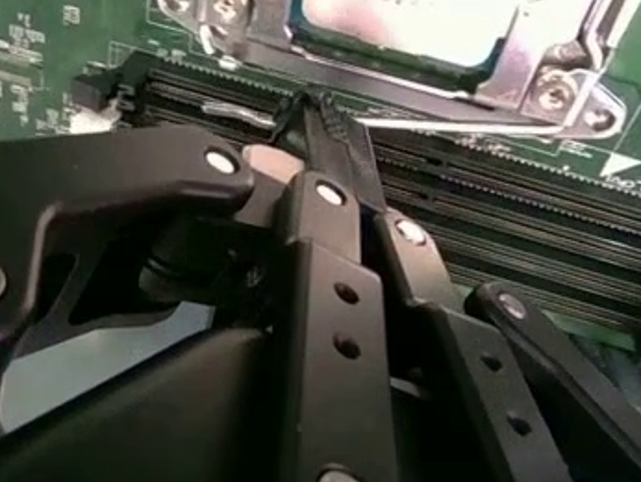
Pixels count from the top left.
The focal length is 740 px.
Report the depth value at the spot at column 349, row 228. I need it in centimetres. Roughly 11.4 centimetres
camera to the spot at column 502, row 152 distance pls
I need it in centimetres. Roughly 16.9 centimetres
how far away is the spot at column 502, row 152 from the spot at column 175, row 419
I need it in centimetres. Roughly 11.6 centimetres
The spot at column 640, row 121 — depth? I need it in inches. Roughly 6.2 inches
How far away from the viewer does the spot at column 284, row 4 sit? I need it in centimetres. Roughly 14.7 centimetres
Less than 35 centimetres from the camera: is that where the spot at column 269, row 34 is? Yes
